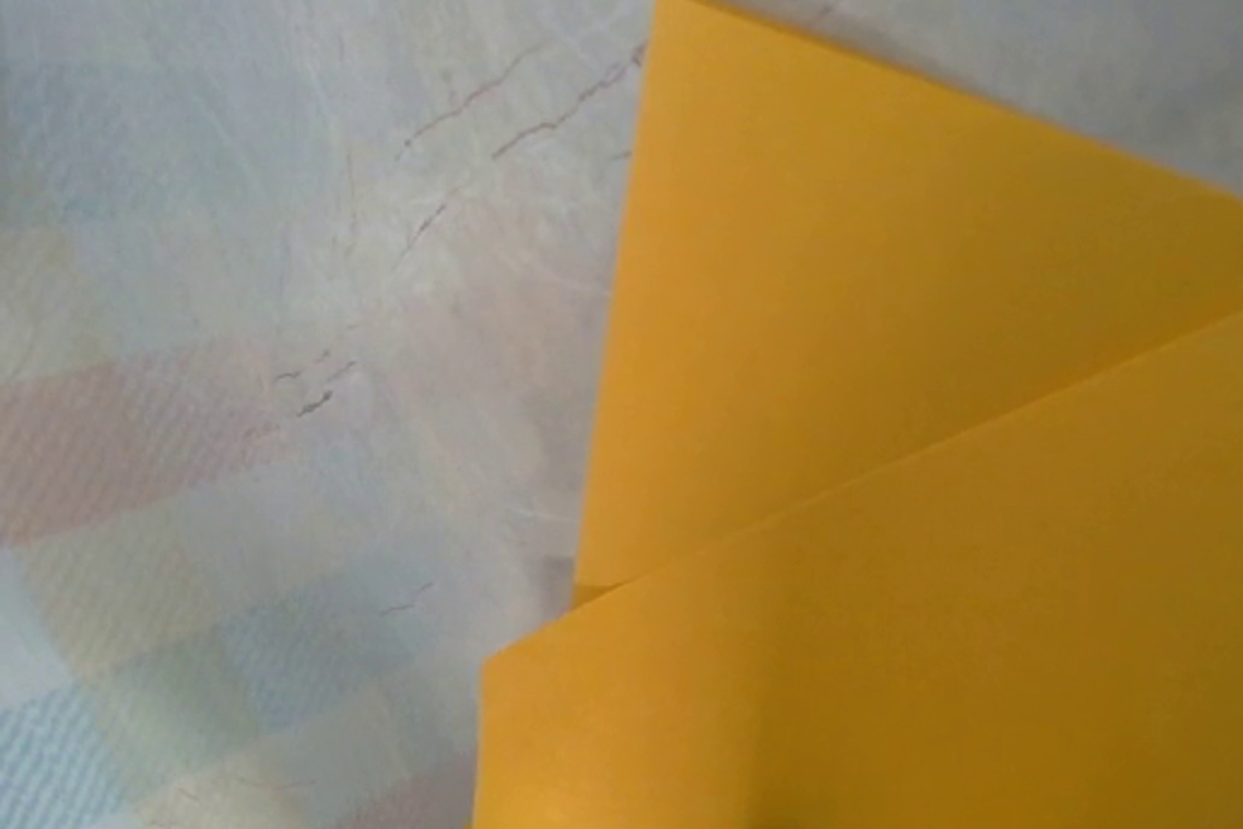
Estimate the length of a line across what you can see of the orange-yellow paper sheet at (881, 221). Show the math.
True size ≈ 2.7 cm
Endpoints: (798, 34), (971, 424)
Size in the image = √((971 - 798)² + (424 - 34)²) = 427 px
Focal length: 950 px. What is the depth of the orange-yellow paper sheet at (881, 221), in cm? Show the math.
Depth = focal length · true size / size in the image = 950 · 2.7 / 427 = 6.0 cm
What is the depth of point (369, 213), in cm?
9.4
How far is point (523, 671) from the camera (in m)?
0.098
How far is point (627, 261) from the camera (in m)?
0.075
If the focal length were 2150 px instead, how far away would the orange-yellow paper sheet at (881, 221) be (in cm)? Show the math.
Depth = focal length · true size / size in the image = 2150 · 2.7 / 427 = 13.6 cm
